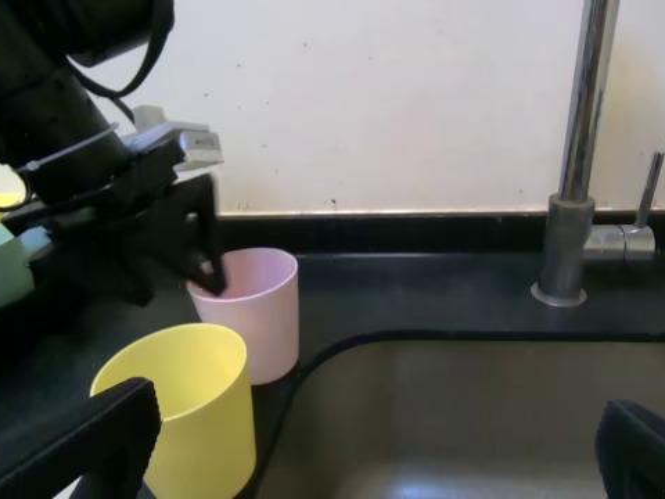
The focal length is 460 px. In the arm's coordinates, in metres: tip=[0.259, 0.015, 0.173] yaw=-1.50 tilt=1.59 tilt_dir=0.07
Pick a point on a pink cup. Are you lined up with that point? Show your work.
Pink cup: at (258, 311)
Going straight down, the gripper lands: below the picture
Offset right in the picture ≈ -0.091 m
Offset up in the picture ≈ 0.183 m
Picture right, in the arm's axes = (cos(yaw), sin(yaw)) = (cos(-1.50), sin(-1.50)) = (0.071, -0.997)
Picture up, in the arm's axes = (-sin(yaw), cos(yaw)) = (0.997, 0.071)
Move = offset right · picture right + offset up · picture up = -0.091 · (0.071, -0.997) + 0.183 · (0.997, 0.071) = (0.176, 0.104) m
Target = tip + move = (0.259, 0.015) + (0.176, 0.104) = (0.435, 0.119) m
Length of the move = √(0.176² + 0.104²) = 0.204 m
Lined up (within 0.02 m)? 0.204 ≥ 0.02, so no
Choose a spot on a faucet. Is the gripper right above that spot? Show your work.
Faucet: at (577, 165)
Going straight down, the gripper lands: below the picture
Offset right in the picture ≈ 0.162 m
Offset up in the picture ≈ 0.310 m
Picture right, in the arm's axes = (cos(yaw), sin(yaw)) = (cos(-1.50), sin(-1.50)) = (0.071, -0.997)
Picture up, in the arm's axes = (-sin(yaw), cos(yaw)) = (0.997, 0.071)
Move = offset right · picture right + offset up · picture up = 0.162 · (0.071, -0.997) + 0.310 · (0.997, 0.071) = (0.321, -0.140) m
Target = tip + move = (0.259, 0.015) + (0.321, -0.140) = (0.580, -0.125) m
Length of the move = √(0.321² + (-0.140)²) = 0.350 m
Lined up (within 0.02 m)? 0.350 ≥ 0.02, so no
